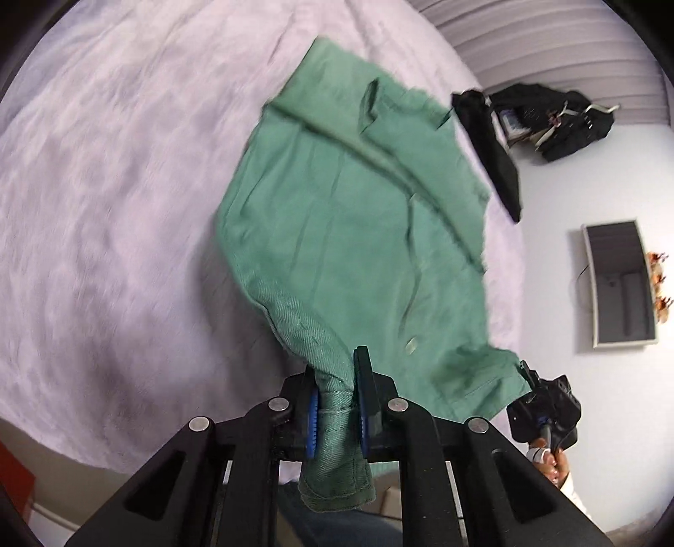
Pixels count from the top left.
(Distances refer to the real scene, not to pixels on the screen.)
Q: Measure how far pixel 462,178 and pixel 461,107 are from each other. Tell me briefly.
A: approx 29.7 cm
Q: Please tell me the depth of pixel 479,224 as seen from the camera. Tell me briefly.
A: Around 49.6 cm.
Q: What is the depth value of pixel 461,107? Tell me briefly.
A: About 53.7 cm from the camera.
